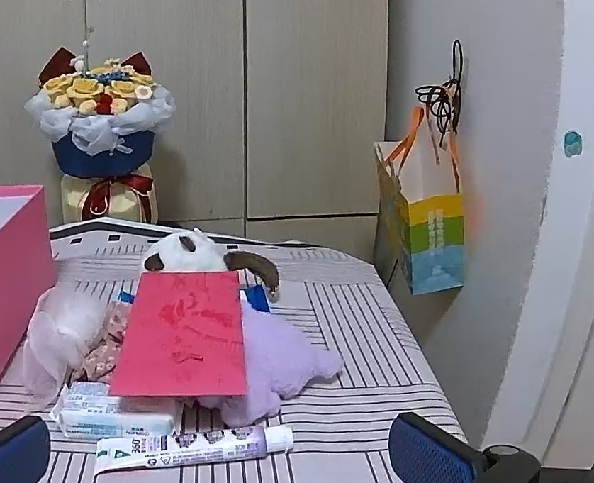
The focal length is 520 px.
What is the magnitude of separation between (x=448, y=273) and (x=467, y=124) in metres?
0.27

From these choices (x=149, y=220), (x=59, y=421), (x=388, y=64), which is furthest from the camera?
(x=388, y=64)

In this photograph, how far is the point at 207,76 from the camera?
3.770 ft

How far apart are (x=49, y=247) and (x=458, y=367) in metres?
0.75

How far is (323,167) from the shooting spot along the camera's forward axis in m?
1.29

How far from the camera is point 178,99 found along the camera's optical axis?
45.26 inches

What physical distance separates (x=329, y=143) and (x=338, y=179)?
94 millimetres

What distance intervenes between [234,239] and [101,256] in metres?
0.21

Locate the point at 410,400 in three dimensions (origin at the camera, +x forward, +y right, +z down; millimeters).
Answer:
(407, 94, 125)

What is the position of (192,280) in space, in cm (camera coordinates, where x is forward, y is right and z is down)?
(45.9, -9.2, 3.4)

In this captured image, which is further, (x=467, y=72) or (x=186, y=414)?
(x=467, y=72)

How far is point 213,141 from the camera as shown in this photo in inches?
47.34

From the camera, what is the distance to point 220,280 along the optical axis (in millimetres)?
465

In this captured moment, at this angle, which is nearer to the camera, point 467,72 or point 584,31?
point 584,31

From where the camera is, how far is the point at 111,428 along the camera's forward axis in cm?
32.7

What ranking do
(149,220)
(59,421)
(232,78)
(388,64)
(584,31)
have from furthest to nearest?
1. (388,64)
2. (232,78)
3. (149,220)
4. (584,31)
5. (59,421)

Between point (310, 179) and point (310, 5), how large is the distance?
0.42 m

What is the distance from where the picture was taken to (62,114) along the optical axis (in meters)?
0.84

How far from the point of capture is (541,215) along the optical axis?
2.305 ft

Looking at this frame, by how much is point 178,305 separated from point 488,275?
60.1cm

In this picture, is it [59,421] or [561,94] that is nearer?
[59,421]

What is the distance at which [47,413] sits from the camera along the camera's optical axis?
34.9 cm

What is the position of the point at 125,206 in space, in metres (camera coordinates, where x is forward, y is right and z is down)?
(0.984, -0.329, -0.071)
